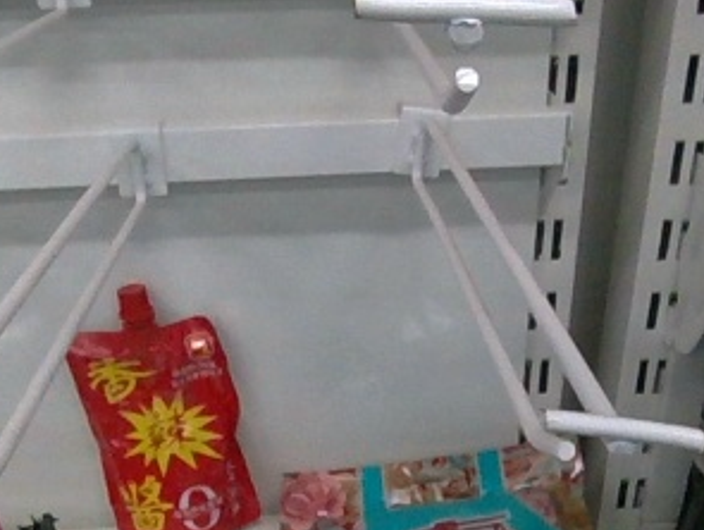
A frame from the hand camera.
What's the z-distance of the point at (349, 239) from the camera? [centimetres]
It's about 56 cm away.
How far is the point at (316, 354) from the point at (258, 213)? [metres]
Roughly 0.10 m in a straight line.
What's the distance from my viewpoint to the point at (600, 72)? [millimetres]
562 mm, roughly.
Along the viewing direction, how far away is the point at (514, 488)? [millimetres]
That's 613 mm.
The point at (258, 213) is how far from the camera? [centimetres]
The depth is 54 cm.
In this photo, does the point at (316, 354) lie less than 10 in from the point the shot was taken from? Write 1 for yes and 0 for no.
0
